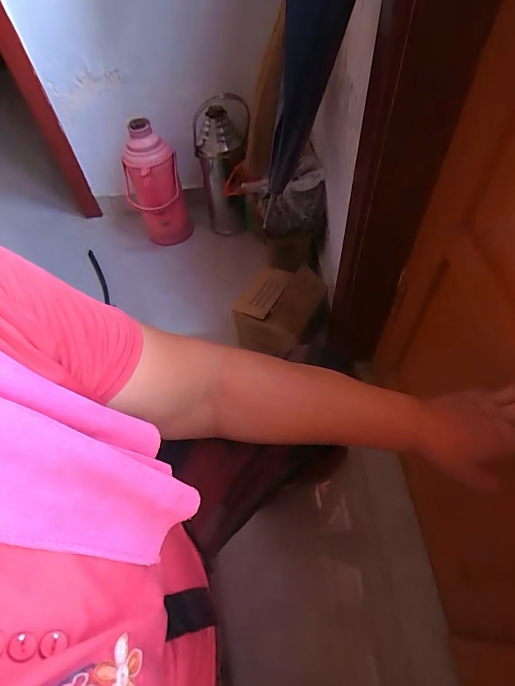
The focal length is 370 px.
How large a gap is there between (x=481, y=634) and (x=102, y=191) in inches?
58.97

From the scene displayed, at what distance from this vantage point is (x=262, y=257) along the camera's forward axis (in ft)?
4.084

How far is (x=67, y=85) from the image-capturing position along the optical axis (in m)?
1.068

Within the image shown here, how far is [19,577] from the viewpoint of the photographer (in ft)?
0.640

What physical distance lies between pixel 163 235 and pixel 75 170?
382mm

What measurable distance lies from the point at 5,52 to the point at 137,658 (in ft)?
4.584

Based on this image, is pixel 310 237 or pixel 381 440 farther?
pixel 310 237

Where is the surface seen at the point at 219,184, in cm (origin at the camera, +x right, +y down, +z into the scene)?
(-11.8, -49.1, 115.7)

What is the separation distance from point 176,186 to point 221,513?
1.013m

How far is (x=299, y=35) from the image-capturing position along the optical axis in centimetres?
64.2

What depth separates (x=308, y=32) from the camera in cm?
61.2

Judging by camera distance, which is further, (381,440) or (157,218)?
(157,218)

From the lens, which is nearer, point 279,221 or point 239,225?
point 279,221

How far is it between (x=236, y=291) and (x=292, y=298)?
0.984ft

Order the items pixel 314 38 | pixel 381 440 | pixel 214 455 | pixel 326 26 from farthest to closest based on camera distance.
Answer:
pixel 314 38
pixel 326 26
pixel 214 455
pixel 381 440

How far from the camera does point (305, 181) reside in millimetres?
964

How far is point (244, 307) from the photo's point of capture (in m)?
0.920

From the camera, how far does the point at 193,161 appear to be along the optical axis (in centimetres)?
116.6

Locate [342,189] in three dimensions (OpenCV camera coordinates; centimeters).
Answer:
(20.8, -37.4, 91.0)

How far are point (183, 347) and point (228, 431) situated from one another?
9.8 cm

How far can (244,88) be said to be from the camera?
3.452ft

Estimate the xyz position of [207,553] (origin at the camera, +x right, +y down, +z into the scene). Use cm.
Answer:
(-5.8, 24.5, 43.4)

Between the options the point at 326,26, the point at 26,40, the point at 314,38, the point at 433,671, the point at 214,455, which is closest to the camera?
the point at 214,455
